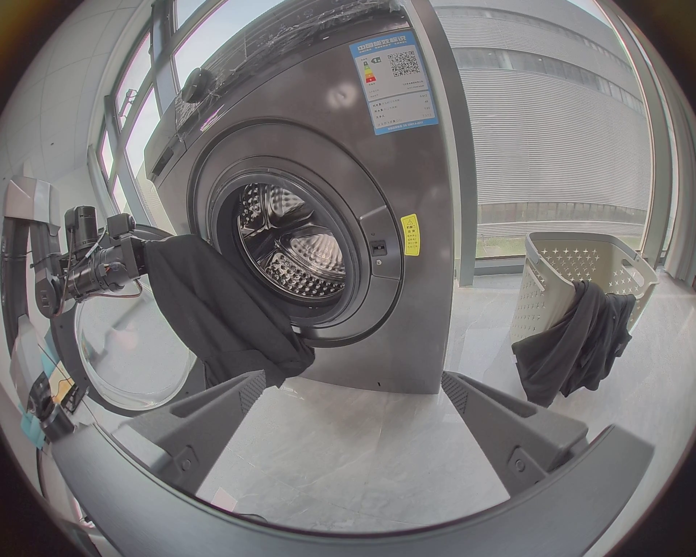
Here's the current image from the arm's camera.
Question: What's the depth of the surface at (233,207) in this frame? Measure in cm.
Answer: 34 centimeters

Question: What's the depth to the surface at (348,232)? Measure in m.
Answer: 0.26 meters

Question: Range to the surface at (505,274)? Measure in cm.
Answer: 77 centimeters

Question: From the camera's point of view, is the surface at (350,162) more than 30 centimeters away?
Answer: no

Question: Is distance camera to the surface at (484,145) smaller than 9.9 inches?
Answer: no

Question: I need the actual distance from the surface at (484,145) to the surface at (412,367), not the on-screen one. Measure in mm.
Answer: 848 millimeters

